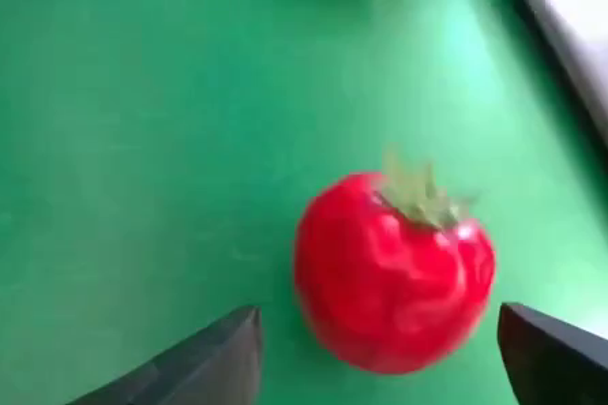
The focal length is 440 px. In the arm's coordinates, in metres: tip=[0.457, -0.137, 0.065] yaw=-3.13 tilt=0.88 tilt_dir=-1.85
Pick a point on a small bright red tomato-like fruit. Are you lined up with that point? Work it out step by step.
Small bright red tomato-like fruit: at (394, 266)
Going straight down, the gripper lands at: (359, 340)
Gap right in the picture ≈ 0.004 m
Gap up in the picture ≈ 0.017 m
Picture right, in the arm's axes = (cos(yaw), sin(yaw)) = (cos(-3.13), sin(-3.13)) = (-1.000, -0.012)
Picture up, in the arm's axes = (-sin(yaw), cos(yaw)) = (0.012, -1.000)
Move = gap right × picture right + gap up × picture up = 0.004 × (-1.000, -0.012) + 0.017 × (0.012, -1.000) = (-0.004, -0.017) m
New position = tip + move = (0.457, -0.137) + (-0.004, -0.017) = (0.453, -0.154) m
Distance to move = √((-0.004)² + (-0.017)²) = 0.017 m
Lined up (within 0.02 m)? 0.017 < 0.02, so yes
